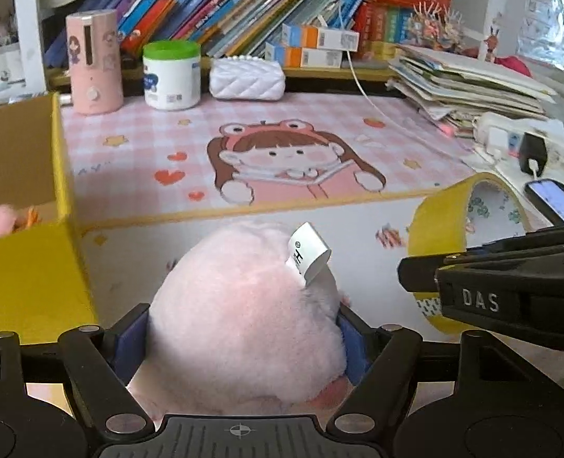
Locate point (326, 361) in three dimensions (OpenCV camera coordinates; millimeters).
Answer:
(14, 40, 115)

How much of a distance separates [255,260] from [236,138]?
16.19 inches

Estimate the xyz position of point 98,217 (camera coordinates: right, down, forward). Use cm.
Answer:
(-17.6, -1.0, 34.6)

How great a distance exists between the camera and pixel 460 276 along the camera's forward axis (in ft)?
0.412

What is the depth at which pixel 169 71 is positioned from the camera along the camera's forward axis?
525mm

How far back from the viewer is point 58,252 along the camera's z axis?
0.546 ft

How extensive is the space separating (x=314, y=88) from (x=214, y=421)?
2.416 feet

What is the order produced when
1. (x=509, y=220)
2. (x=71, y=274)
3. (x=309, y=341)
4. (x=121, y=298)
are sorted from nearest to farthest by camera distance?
1. (x=309, y=341)
2. (x=71, y=274)
3. (x=509, y=220)
4. (x=121, y=298)

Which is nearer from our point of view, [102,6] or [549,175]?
[549,175]

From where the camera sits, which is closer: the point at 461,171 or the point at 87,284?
the point at 87,284

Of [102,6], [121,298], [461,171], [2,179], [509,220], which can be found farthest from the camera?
[102,6]

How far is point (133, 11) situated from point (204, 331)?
68.9 cm

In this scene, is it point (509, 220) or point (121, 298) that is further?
point (121, 298)

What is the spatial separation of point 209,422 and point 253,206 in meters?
0.335

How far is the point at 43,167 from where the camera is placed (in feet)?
1.071

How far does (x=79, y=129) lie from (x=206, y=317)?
49.3 cm

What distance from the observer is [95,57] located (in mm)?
485

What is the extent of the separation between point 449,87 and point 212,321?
607 mm

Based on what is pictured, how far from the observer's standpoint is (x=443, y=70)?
55.8 centimetres

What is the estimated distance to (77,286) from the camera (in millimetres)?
185

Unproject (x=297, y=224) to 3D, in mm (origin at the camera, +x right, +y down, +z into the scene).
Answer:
(15, -4, 375)

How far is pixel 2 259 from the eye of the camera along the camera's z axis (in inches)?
5.92

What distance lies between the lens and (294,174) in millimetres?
449
